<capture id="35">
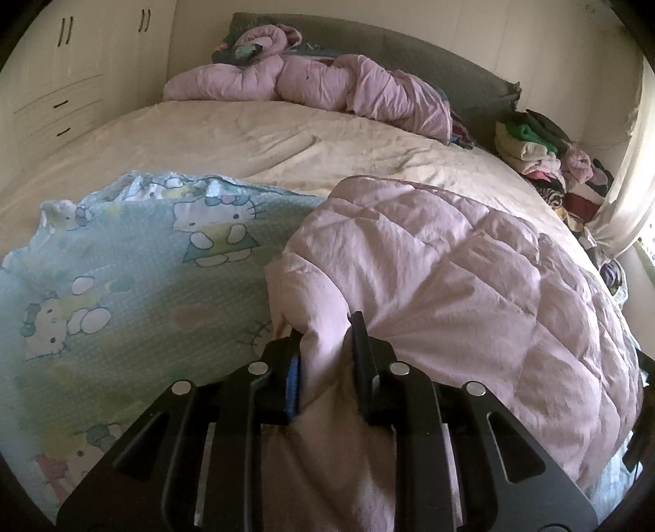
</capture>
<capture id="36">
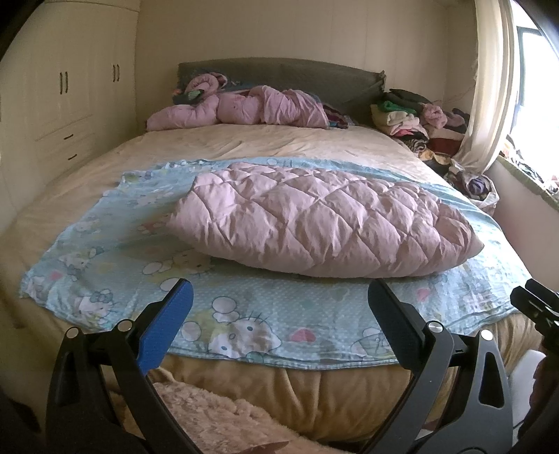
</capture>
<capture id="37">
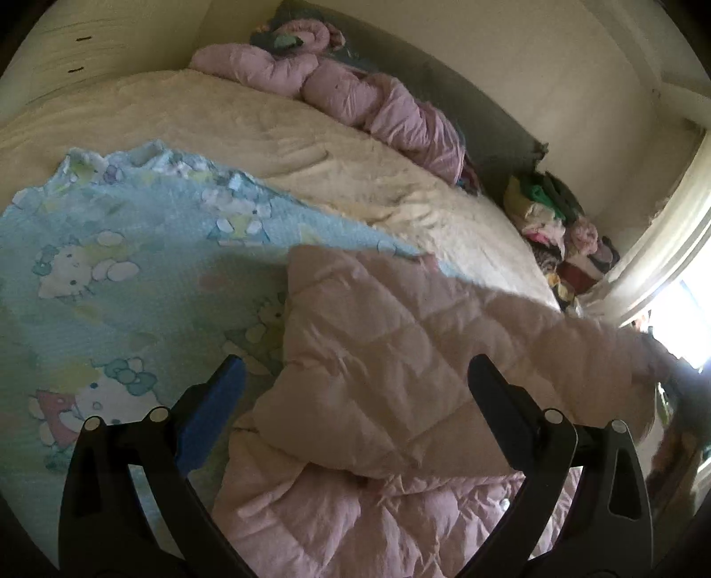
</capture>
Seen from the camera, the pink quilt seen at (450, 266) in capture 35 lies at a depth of 135 mm.
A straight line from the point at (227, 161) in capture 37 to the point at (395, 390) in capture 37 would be 455 mm long.
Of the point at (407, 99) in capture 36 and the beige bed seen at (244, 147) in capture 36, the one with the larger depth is the point at (407, 99) in capture 36.
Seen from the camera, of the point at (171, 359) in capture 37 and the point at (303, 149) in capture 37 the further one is the point at (303, 149) in capture 37.
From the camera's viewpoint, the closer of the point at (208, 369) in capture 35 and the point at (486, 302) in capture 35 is the point at (486, 302) in capture 35.
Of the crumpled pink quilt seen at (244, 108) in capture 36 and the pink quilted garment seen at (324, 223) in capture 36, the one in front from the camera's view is the pink quilted garment.
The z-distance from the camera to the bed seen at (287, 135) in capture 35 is 568 mm.
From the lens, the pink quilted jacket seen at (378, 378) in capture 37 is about 182 mm away.
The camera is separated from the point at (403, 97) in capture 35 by 866 mm.
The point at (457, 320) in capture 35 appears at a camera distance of 108 mm.
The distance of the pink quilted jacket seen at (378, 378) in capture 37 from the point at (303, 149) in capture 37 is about 592 mm.
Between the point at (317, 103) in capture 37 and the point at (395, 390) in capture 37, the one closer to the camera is the point at (395, 390) in capture 37.
